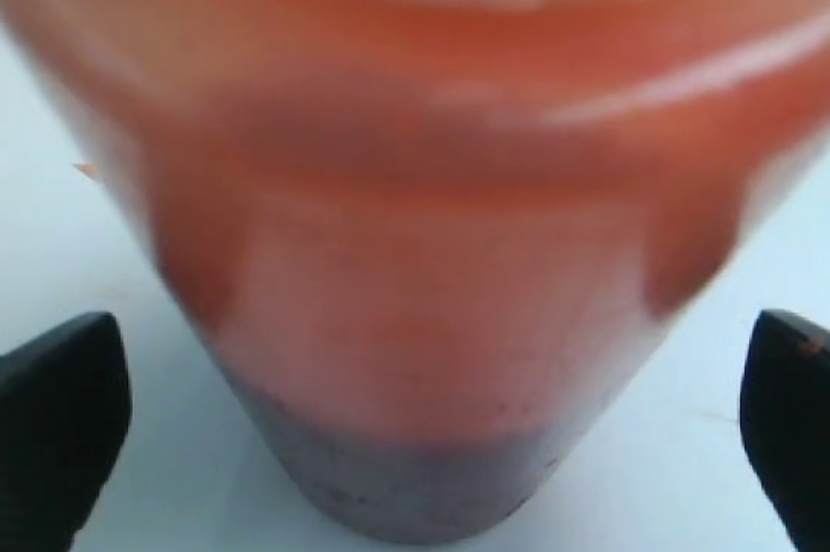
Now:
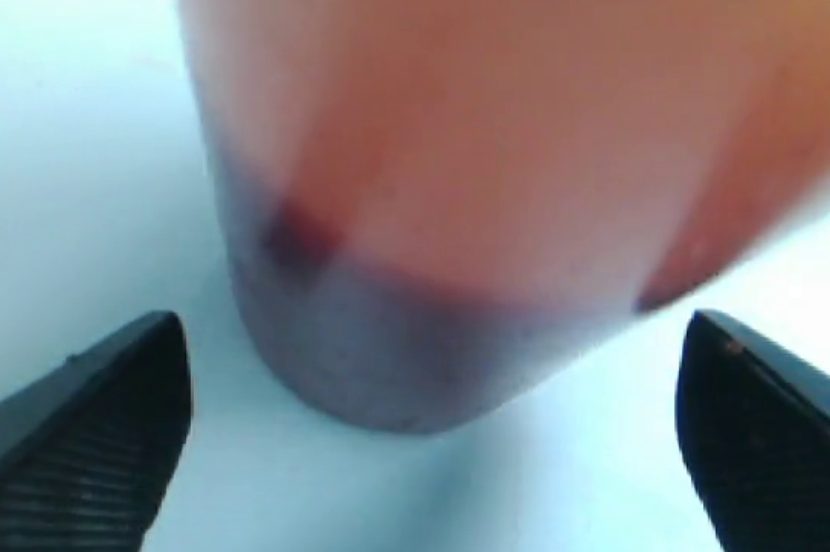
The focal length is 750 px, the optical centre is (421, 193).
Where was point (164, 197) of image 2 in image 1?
[149, 405]
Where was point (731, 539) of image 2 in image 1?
on the gripper
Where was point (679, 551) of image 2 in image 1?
out of view
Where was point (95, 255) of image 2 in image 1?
hidden
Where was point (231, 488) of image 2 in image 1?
out of view
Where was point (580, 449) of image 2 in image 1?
out of view
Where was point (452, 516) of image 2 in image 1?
out of view
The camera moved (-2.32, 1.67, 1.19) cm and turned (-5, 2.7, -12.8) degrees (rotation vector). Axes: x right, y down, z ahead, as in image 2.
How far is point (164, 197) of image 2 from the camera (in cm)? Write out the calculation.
In image 1: (149, 405)
Lens distortion: small
Corrected for the turn = (149, 405) rotated by (5, -2.7, 12.8) degrees = (80, 271)
Shift in x = 80 - 164 = -84 px
Pixels from centre = 80 - 421 = -341 px
Depth = (focal length × move right - pixels from centre × move ahead) / shift = (750 × (-2.32) - (-341) × 1.19) / (-84) = (-1740 - (-405.79)) / (-84) = -1334.21 / (-84) = 15.9 cm
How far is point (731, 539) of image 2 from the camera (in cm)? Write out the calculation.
In image 1: it moves with the camera, so can't triangulate
Depth by eye ≈ 10.1 cm
